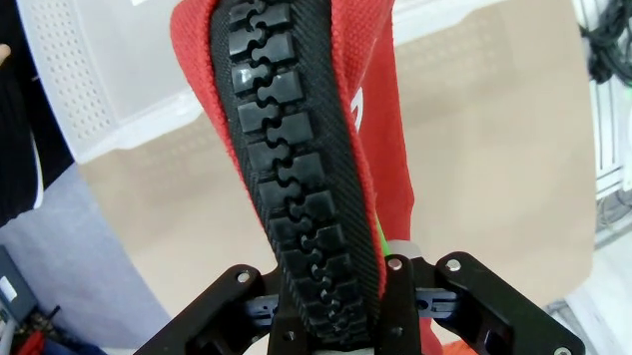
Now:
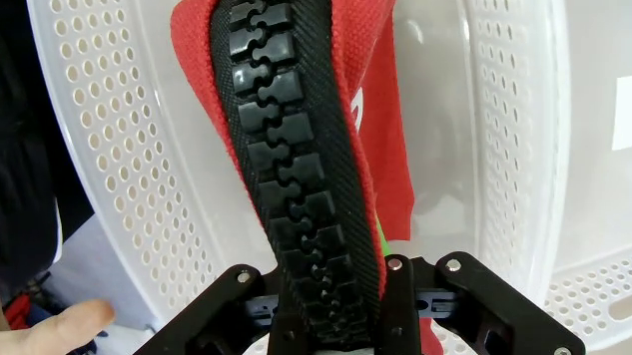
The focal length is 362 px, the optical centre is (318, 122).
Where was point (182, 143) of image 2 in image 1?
out of view
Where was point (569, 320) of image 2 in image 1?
hidden
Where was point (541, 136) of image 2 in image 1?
out of view
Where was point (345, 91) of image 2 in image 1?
on the gripper
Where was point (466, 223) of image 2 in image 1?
out of view
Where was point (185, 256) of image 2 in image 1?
[71, 59]
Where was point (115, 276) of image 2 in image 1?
[117, 294]
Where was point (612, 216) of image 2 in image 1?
out of view
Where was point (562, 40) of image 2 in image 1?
out of view
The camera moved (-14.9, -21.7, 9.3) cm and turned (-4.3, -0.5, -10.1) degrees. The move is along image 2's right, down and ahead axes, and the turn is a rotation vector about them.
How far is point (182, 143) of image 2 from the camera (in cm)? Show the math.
In image 1: out of view, so can't triangulate
Estimated depth: about 21.5 cm
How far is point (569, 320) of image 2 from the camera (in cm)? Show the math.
In image 1: hidden, so can't triangulate
Estimated depth: about 18.0 cm
